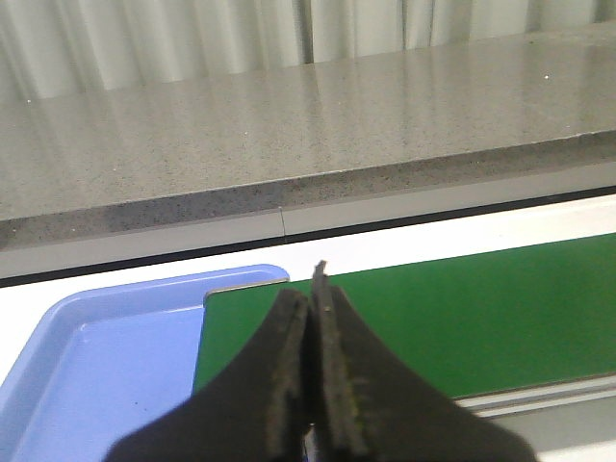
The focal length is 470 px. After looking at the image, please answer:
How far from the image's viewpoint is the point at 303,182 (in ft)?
1.902

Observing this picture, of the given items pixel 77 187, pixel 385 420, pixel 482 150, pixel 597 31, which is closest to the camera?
pixel 385 420

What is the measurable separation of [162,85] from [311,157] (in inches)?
24.67

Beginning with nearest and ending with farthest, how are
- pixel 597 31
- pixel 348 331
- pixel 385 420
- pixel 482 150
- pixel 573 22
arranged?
pixel 385 420, pixel 348 331, pixel 482 150, pixel 597 31, pixel 573 22

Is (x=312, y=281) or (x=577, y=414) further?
(x=312, y=281)

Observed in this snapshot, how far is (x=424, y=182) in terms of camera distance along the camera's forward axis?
1.960ft

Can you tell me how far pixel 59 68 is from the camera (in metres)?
1.094

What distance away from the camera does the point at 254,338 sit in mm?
84

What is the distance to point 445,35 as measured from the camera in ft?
3.763

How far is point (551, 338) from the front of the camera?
342mm

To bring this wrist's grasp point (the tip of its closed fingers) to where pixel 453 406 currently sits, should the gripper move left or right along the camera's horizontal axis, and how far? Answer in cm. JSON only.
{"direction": "right", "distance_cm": 2.0}

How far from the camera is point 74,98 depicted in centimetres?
107.2

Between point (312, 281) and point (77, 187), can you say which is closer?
point (312, 281)

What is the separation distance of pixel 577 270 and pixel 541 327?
0.084 m

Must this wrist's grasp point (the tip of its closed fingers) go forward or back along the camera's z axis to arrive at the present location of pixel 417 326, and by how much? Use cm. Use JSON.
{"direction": "forward", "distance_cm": 25.0}

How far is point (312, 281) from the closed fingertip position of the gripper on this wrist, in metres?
0.317

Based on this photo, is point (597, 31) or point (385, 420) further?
point (597, 31)

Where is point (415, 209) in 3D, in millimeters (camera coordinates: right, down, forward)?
(139, -3, 617)

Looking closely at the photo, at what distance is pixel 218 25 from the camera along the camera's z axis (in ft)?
3.523

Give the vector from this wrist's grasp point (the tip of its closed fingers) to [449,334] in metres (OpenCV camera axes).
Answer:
(0.106, 0.059, 0.240)

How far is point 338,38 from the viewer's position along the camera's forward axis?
3.679 ft

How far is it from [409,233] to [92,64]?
0.864 metres

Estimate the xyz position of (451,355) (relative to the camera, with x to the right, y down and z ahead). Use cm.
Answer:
(10.1, 10.2, 33.8)

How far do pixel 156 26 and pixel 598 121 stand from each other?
89.1 centimetres

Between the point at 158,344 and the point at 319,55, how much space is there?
0.838 meters

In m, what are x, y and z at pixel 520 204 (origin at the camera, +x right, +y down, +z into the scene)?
(0.279, -0.010, 0.631)

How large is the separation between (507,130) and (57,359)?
0.588 meters
